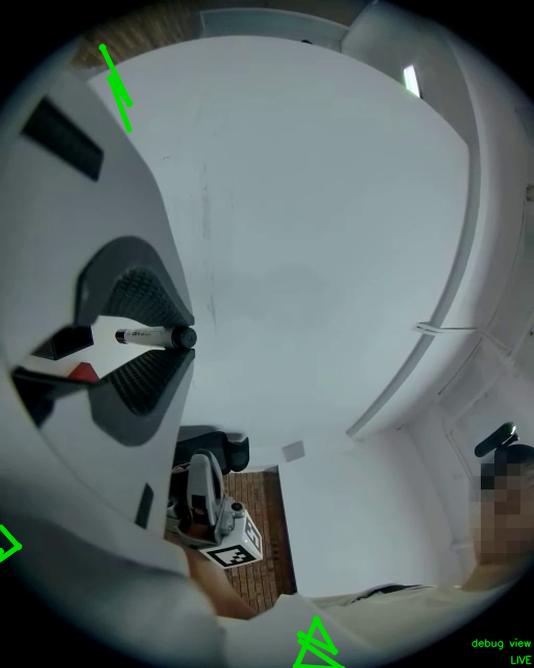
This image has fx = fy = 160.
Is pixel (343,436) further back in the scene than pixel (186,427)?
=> Yes
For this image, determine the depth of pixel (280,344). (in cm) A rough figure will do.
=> 59 cm
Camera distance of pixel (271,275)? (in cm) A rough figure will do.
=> 44 cm
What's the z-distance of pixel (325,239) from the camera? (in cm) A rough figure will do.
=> 39 cm
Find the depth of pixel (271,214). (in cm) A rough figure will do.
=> 35 cm
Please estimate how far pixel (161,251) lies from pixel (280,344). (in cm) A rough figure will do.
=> 54 cm
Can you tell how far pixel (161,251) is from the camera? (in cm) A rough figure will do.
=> 6 cm
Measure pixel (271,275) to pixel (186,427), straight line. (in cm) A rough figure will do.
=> 110 cm
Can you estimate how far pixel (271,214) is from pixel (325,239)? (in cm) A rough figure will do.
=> 17 cm
